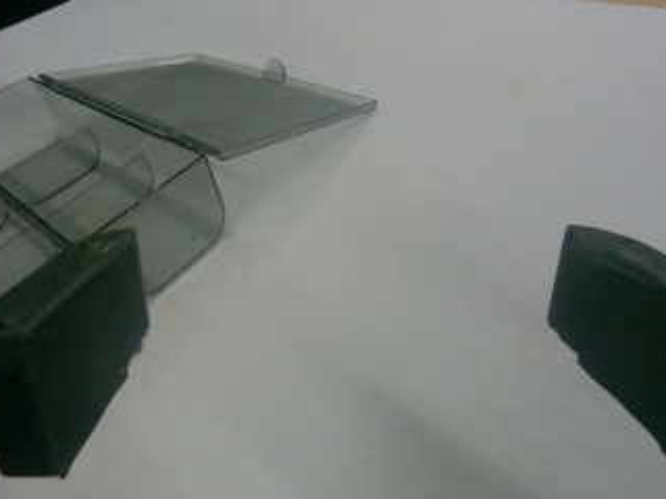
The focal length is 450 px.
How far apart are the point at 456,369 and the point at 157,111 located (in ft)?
0.880

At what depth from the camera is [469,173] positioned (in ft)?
0.751

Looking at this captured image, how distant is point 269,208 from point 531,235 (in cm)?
12.3

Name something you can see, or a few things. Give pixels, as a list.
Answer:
- box (32, 208)

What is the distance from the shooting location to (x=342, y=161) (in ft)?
0.820

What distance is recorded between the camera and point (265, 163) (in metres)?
0.258

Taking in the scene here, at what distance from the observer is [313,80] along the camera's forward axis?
320mm

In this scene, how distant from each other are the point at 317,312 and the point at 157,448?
7.5 centimetres

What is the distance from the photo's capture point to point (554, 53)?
0.981ft

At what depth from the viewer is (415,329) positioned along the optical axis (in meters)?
0.173

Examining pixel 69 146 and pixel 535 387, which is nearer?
pixel 535 387

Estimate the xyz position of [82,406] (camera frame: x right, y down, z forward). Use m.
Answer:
(-0.038, 0.024, 0.067)

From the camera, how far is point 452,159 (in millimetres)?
238

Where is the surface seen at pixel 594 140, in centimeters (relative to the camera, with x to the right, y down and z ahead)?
(13.3, -5.6, 23.4)

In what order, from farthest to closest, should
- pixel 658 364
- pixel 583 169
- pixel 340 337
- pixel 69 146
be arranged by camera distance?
pixel 69 146 > pixel 583 169 > pixel 340 337 > pixel 658 364

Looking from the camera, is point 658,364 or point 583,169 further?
point 583,169

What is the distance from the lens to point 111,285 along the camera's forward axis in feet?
0.242

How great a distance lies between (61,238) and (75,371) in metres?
0.173
